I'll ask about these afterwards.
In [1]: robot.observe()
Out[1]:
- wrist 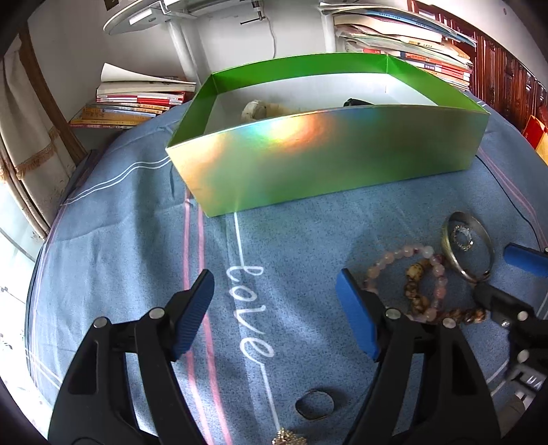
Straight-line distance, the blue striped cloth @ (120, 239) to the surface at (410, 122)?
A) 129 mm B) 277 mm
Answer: B)
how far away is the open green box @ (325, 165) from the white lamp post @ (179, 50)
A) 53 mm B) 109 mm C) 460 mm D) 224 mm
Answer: C)
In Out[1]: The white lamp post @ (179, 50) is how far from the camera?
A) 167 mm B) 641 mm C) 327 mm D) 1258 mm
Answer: C)
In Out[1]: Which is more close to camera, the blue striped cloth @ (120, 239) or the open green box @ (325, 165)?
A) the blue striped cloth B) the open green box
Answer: B)
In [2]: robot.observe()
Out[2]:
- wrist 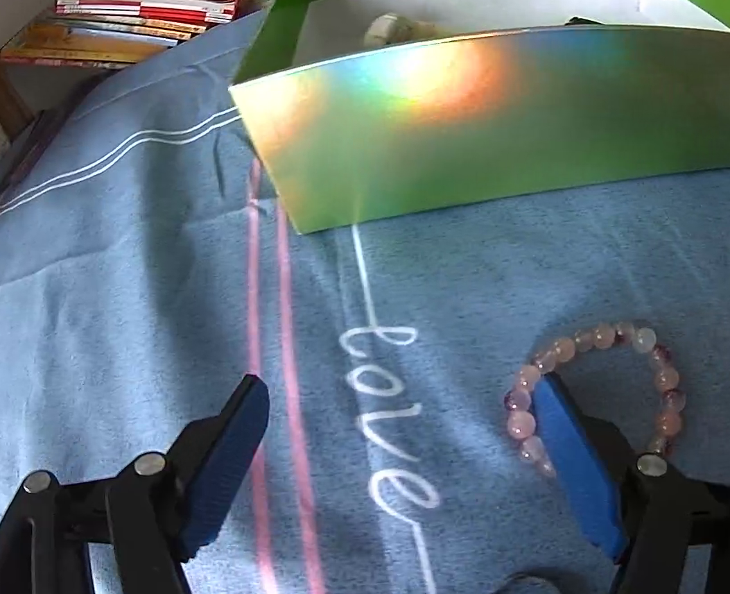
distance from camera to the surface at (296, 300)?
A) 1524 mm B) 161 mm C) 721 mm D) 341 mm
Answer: B)
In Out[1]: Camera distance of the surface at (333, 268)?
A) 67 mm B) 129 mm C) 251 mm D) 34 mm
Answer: B)
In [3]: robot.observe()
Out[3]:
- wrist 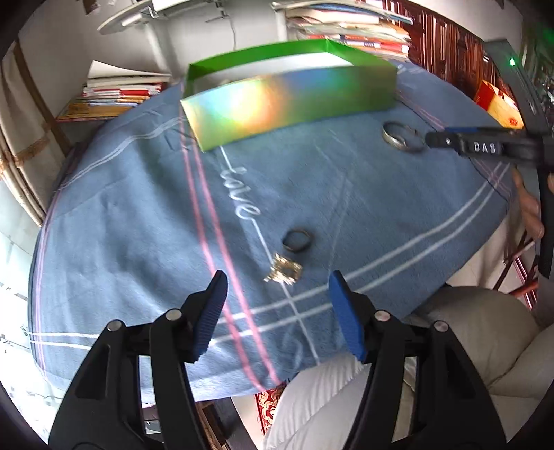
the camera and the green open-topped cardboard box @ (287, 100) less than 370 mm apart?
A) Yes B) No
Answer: A)
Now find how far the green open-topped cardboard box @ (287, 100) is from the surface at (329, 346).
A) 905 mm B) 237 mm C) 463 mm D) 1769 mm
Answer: B)
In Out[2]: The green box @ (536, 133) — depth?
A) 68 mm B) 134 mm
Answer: B)
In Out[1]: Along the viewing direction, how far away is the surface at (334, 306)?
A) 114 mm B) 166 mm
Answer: A)
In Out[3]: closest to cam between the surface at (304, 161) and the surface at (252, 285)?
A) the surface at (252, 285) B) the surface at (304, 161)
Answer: A)
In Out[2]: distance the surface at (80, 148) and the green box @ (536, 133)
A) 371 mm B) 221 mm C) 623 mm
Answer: A)
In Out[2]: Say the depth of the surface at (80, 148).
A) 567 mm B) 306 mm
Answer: B)
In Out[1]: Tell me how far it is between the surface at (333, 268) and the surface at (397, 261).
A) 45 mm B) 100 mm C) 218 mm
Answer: A)
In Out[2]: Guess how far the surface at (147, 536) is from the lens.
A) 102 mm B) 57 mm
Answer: B)
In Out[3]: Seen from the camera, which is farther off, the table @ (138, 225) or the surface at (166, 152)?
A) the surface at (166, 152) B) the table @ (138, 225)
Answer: A)
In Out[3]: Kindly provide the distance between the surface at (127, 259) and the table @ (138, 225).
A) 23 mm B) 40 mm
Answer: B)
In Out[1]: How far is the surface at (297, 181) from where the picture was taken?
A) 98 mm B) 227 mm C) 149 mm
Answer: C)
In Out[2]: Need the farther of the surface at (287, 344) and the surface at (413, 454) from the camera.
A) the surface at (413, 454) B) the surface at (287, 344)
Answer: B)
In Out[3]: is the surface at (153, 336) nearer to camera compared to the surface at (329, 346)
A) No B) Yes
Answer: B)
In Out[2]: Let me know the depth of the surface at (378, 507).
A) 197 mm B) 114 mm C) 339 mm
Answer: B)
